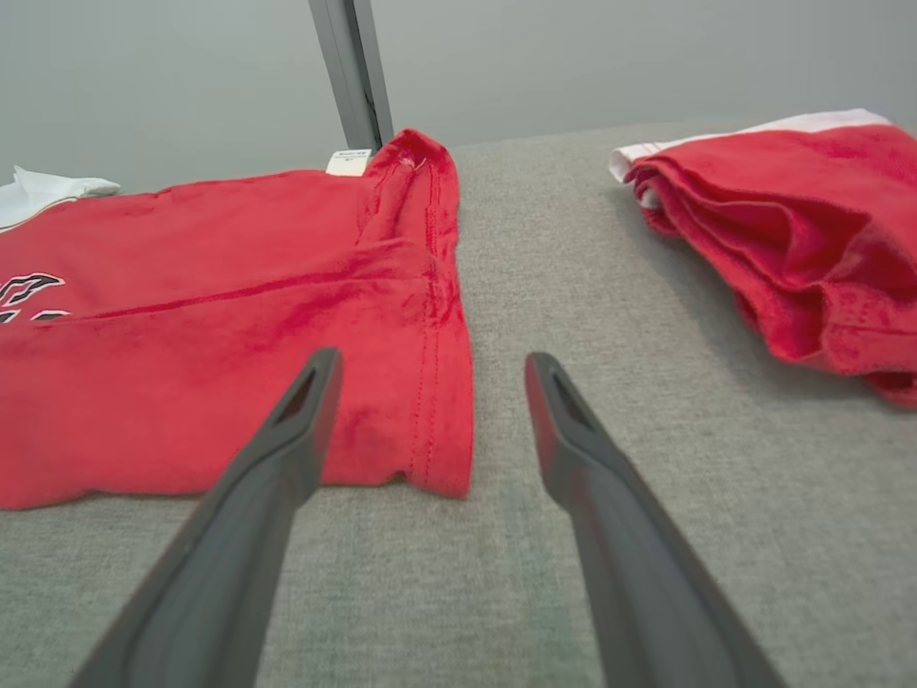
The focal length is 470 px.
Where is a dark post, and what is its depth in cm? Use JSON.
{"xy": [350, 68], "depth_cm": 54.5}
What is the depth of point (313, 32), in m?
0.515
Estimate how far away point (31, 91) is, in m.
0.562
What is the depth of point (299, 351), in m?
0.173
